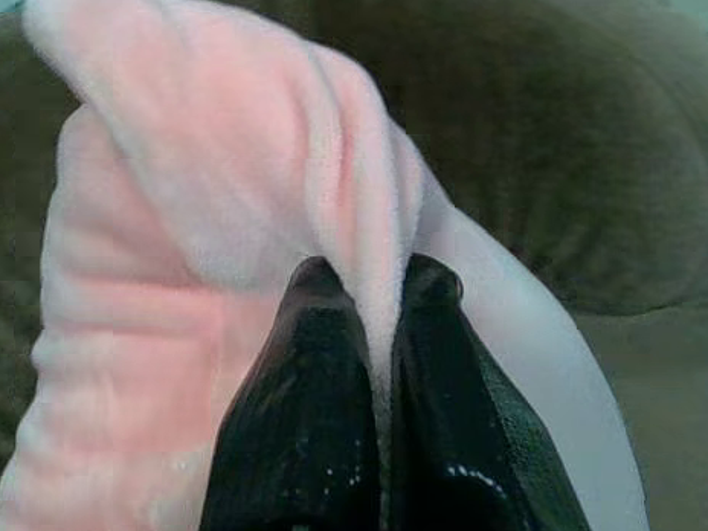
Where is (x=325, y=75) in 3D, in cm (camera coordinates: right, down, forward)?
(-0.5, -3.2, 10.3)

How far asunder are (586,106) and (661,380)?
24.3cm

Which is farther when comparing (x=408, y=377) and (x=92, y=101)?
(x=92, y=101)

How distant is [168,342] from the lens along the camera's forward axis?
117mm

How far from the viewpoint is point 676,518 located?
0.47 m

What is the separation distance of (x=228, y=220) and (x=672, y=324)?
560 mm

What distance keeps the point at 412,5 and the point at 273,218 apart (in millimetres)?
420

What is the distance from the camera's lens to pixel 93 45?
0.10 meters

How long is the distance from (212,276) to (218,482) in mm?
56

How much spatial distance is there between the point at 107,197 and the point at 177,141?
20 mm

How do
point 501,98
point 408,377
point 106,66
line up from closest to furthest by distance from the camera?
point 408,377 → point 106,66 → point 501,98

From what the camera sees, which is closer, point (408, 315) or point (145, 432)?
point (408, 315)

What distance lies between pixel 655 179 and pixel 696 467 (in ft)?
0.71

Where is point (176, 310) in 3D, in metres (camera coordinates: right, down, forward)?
(-0.034, 0.009, 0.117)

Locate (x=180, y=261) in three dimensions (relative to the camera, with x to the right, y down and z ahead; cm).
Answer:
(-3.2, -0.1, 11.4)

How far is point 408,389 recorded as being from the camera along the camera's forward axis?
0.07 metres

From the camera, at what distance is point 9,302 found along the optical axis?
1.395ft

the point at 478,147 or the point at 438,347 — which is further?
the point at 478,147

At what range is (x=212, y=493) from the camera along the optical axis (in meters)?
0.06

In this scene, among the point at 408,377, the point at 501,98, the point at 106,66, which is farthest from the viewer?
the point at 501,98

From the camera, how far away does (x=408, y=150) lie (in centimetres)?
10.4

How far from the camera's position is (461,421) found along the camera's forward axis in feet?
0.21

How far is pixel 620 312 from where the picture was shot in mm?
577
